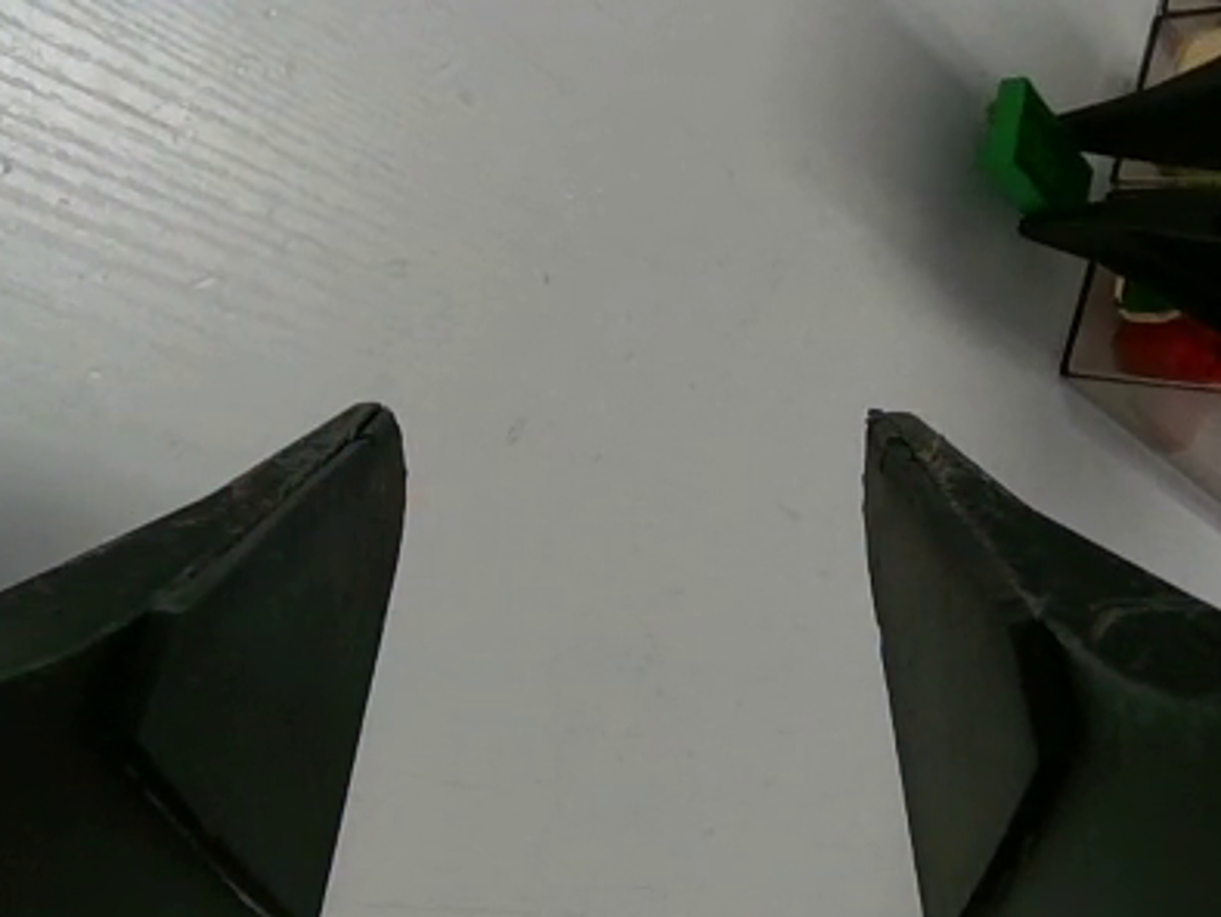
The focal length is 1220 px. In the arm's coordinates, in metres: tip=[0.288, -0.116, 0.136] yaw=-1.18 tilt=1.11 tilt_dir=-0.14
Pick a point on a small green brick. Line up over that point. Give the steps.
Small green brick: at (1030, 156)
Where the gripper would land: (201, 383)
Offset right in the picture ≈ 0.256 m
Offset up in the picture ≈ 0.061 m
Picture right, in the arm's axes = (cos(yaw), sin(yaw)) = (cos(-1.18), sin(-1.18)) = (0.381, -0.925)
Picture up, in the arm's axes = (-sin(yaw), cos(yaw)) = (0.925, 0.381)
Move = offset right × picture right + offset up × picture up = 0.256 × (0.381, -0.925) + 0.061 × (0.925, 0.381) = (0.154, -0.214) m
Goal = tip + move = (0.288, -0.116) + (0.154, -0.214) = (0.442, -0.330) m
Length of the move = √(0.154² + (-0.214)²) = 0.264 m
Lined up to begin with (within 0.02 m)? 0.264 ≥ 0.02, so no
